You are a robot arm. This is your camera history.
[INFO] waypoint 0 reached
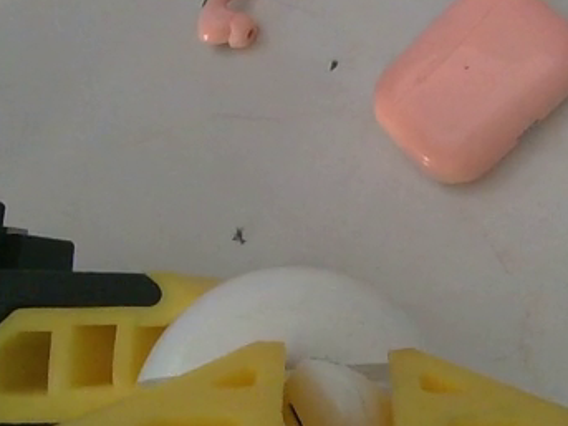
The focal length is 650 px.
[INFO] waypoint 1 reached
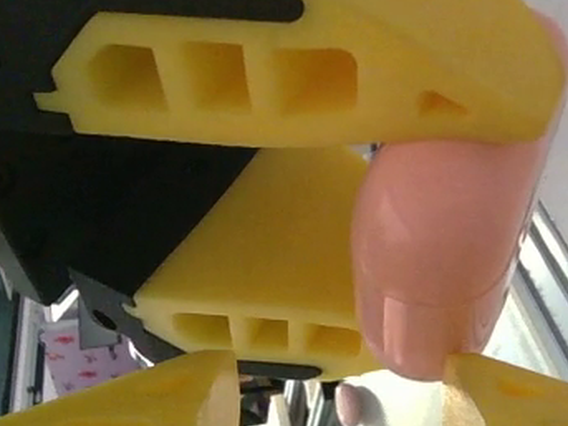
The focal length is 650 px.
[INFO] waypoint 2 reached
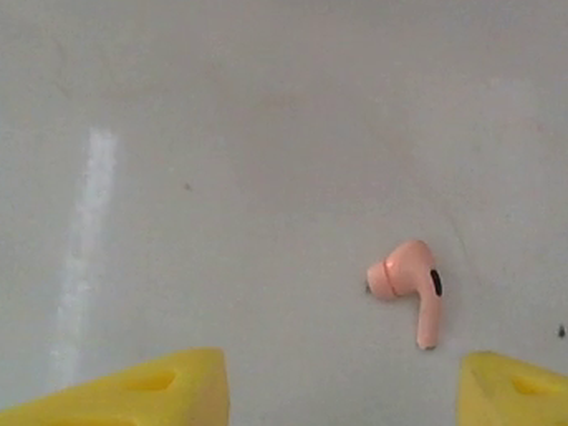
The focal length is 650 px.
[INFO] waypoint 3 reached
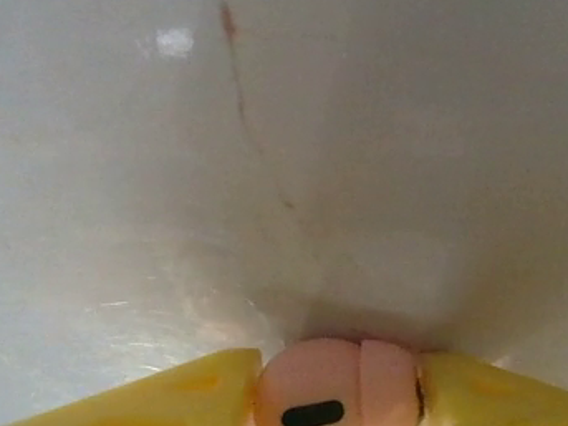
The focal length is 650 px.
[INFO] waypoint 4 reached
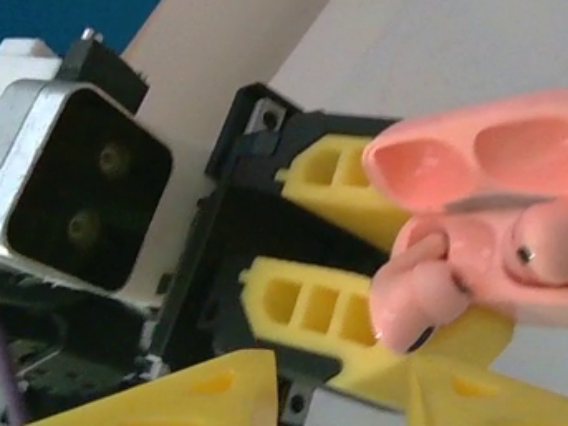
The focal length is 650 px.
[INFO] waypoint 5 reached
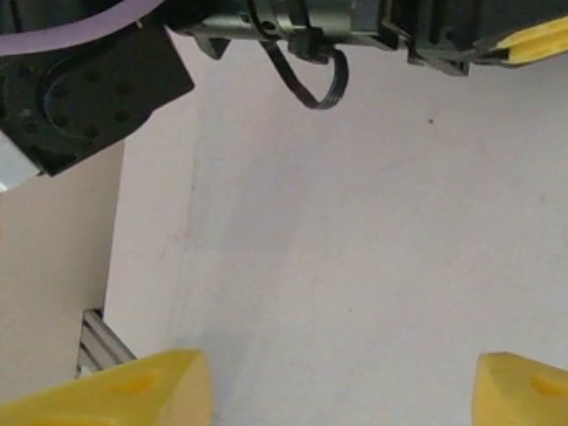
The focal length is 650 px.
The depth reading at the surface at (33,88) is 9.8 in.
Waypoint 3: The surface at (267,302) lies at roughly 3.6 in from the camera.
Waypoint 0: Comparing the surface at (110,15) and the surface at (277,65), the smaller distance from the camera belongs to the surface at (277,65).
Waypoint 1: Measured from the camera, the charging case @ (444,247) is 3.2 in away.
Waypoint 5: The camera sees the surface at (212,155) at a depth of 22.7 in.
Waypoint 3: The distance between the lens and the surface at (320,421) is 3.5 in.
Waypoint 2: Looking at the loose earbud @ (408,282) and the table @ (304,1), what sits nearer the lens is the loose earbud.
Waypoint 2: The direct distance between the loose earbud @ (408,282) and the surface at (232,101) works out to 3.5 in.
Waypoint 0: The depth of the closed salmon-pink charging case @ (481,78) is 7.0 in.
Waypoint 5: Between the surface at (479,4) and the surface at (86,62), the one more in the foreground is the surface at (479,4).
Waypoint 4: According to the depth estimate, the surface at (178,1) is 27.4 in from the camera.
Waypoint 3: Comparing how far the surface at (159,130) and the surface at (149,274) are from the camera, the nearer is the surface at (159,130).
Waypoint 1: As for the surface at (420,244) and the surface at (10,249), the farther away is the surface at (10,249).
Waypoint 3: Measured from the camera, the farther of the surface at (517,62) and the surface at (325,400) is the surface at (325,400).
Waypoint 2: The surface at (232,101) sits 9.2 in from the camera.
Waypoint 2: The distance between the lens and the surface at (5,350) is 8.7 in.
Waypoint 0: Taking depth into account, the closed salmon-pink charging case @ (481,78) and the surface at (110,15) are 6.8 in apart.
